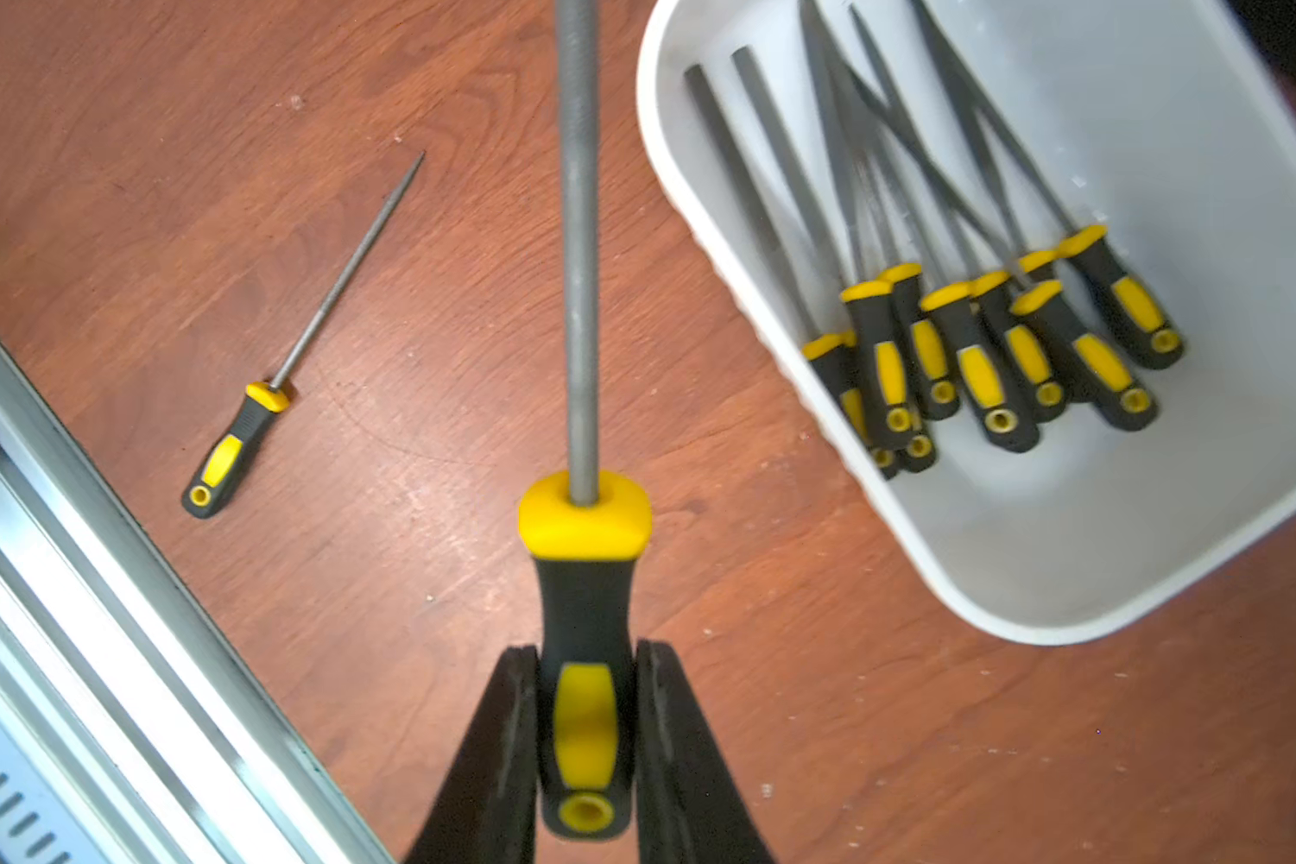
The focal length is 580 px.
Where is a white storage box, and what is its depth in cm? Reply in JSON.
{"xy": [1058, 539], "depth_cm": 22.7}
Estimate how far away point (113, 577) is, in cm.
26.0
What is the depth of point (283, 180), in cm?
24.4
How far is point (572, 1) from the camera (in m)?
0.062
